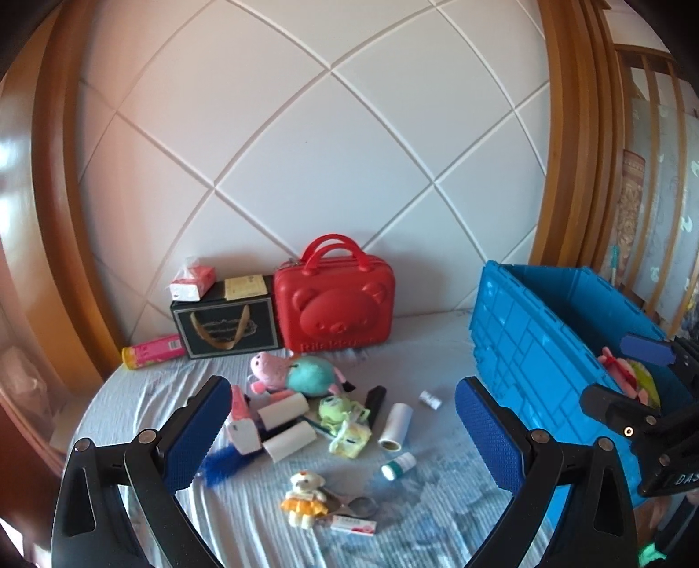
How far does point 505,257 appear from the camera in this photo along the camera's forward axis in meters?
0.905

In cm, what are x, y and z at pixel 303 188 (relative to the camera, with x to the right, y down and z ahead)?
(-11.9, -24.9, 66.9)

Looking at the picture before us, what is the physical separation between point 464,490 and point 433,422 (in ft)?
0.594

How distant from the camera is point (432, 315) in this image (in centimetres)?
91.0

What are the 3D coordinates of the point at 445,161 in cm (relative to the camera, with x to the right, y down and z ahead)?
(27.9, -36.2, 70.2)

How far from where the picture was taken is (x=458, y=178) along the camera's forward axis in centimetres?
73.5

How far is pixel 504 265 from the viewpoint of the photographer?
1.882ft

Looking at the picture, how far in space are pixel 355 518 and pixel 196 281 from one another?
612 mm

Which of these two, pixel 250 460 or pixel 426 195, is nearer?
pixel 250 460

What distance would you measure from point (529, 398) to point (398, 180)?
619 millimetres

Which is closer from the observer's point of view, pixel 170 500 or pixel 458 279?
pixel 170 500

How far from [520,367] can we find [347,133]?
0.661 m

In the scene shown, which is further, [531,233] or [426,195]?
[531,233]

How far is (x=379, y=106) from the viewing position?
1.970ft

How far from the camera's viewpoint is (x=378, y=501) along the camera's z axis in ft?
1.209

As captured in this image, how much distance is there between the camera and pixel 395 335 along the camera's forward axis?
31.78 inches

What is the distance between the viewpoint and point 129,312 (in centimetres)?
69.5
